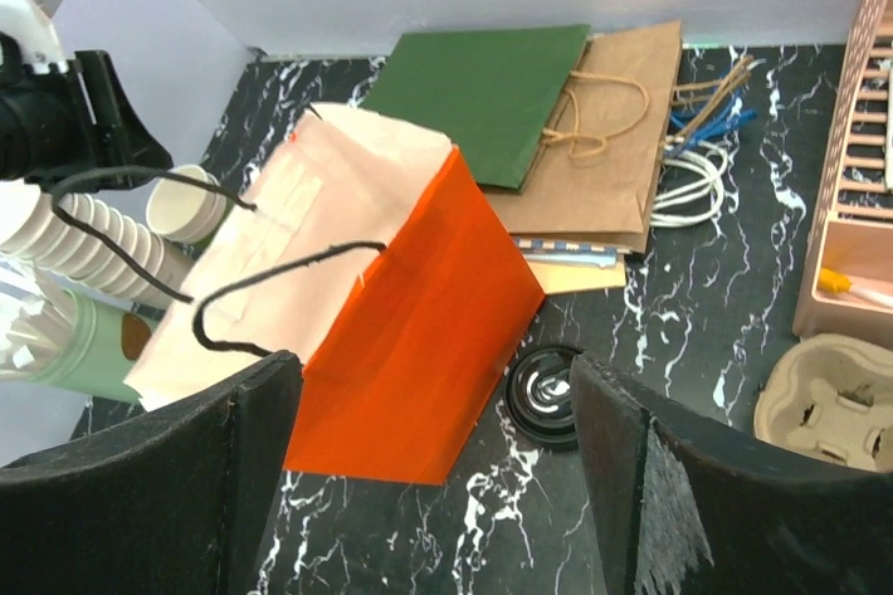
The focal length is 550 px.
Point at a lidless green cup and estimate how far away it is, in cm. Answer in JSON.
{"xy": [91, 367], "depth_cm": 57.5}
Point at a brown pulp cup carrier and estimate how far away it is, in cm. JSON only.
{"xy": [860, 409], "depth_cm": 38.5}
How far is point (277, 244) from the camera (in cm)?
38.0
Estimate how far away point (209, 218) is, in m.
0.61
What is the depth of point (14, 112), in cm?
34.5
